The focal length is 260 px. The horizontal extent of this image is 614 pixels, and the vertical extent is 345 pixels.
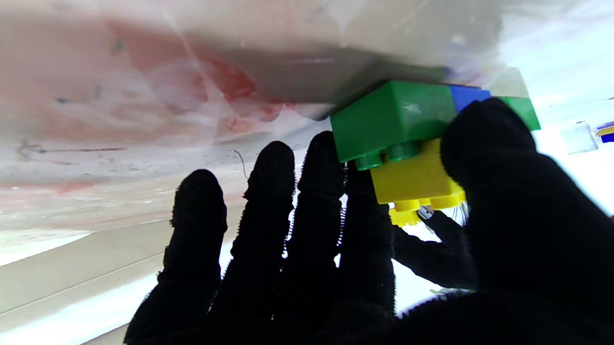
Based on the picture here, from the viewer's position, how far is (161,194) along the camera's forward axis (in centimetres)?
19.7

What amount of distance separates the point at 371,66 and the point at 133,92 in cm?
6.1

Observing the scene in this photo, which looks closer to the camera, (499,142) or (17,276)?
(499,142)

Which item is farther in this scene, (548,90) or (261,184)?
(548,90)

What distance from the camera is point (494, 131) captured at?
2.52 inches

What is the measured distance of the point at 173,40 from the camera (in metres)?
0.048

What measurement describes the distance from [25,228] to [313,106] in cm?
27.9

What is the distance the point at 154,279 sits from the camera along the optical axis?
0.414 meters

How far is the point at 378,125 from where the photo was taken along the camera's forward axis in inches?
3.43

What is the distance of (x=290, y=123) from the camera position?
10.4cm

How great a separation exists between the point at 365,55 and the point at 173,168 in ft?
0.353

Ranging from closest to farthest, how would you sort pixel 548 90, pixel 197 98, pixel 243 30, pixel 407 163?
1. pixel 243 30
2. pixel 197 98
3. pixel 407 163
4. pixel 548 90

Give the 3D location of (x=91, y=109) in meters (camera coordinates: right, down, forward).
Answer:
(-0.051, -0.015, 0.064)

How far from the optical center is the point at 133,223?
378mm

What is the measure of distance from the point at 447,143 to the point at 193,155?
0.330 ft

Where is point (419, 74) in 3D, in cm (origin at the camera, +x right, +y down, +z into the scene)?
(3.9, -3.1, 8.5)

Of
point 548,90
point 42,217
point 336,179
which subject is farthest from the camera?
point 42,217

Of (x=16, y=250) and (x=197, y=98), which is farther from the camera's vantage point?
(x=16, y=250)

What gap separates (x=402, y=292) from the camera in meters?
0.647

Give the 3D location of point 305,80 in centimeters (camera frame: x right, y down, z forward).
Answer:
(0.2, -2.5, 7.3)

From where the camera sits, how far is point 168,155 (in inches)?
4.35

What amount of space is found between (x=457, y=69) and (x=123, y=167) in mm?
136

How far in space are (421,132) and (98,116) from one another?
0.093 metres
